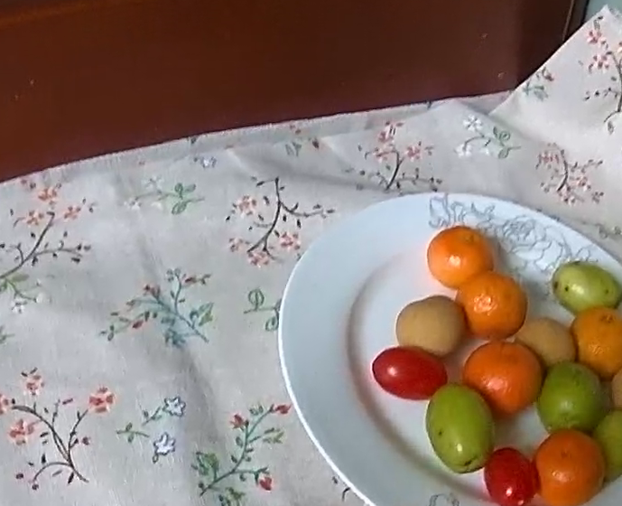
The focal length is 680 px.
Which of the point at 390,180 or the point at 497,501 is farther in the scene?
the point at 390,180

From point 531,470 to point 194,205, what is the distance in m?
0.203

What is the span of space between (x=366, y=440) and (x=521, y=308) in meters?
0.094

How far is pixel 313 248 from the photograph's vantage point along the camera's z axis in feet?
1.032

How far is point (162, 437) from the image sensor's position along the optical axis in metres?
0.249

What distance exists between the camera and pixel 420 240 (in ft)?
1.104

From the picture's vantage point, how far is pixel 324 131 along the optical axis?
0.398 meters

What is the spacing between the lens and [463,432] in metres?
0.237

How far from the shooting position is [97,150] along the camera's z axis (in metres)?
0.350

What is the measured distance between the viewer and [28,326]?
0.283m

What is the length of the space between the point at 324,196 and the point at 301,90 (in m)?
0.071

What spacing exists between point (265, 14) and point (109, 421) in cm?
21.6

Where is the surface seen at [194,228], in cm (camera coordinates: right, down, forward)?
(-5.7, -1.3, 33.2)

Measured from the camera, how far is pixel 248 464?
24.8 centimetres

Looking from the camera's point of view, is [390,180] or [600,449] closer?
[600,449]

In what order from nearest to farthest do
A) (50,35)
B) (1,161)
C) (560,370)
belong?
1. (560,370)
2. (50,35)
3. (1,161)

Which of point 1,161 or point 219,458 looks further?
point 1,161

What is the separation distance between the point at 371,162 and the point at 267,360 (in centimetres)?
15.6

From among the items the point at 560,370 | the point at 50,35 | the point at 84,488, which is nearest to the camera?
the point at 84,488

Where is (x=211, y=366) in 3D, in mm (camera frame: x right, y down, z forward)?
(-42, 48, 280)

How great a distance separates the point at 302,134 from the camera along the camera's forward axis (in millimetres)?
392

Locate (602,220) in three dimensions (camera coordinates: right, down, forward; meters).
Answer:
(0.178, -0.025, 0.384)

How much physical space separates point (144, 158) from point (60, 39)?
83 mm
